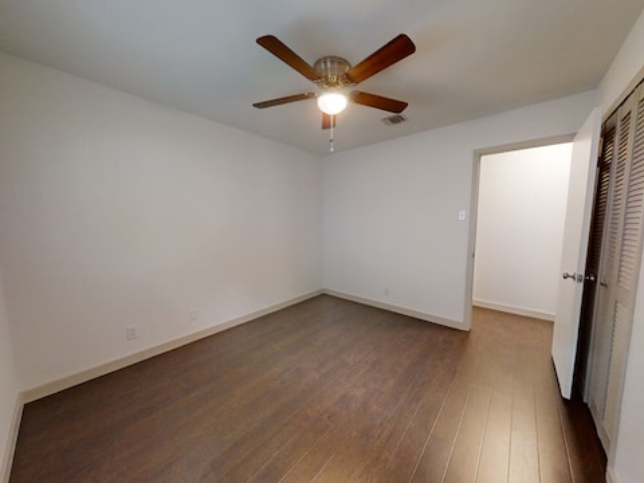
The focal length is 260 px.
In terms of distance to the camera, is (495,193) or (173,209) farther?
(495,193)

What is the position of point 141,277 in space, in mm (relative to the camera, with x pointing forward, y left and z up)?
(2407, 1595, -317)

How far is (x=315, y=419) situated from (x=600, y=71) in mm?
3090

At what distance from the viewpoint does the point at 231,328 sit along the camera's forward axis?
10.2ft

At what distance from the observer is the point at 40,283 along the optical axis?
1.93 m

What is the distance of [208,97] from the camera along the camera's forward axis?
2.29 m

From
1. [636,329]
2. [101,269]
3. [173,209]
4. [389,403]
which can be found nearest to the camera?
[636,329]

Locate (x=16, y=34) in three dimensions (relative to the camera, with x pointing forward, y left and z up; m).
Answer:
(1.57, 1.73, 1.18)

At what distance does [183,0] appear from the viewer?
1300 millimetres

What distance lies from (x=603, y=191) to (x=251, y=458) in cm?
276

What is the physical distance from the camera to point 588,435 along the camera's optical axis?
4.99 feet

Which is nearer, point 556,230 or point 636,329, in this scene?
point 636,329

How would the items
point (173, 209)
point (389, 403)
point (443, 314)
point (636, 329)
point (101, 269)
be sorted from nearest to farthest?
1. point (636, 329)
2. point (389, 403)
3. point (101, 269)
4. point (173, 209)
5. point (443, 314)

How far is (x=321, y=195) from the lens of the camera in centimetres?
423

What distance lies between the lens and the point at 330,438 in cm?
157

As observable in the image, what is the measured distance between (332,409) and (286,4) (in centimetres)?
238

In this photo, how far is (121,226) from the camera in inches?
89.6

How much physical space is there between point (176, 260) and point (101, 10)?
6.14 feet

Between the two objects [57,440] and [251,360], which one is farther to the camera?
[251,360]

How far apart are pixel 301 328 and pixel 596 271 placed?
2.64m

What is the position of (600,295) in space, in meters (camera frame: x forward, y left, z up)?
(1.63, -1.79, -0.35)

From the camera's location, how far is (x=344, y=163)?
393cm

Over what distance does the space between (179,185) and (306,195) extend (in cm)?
181
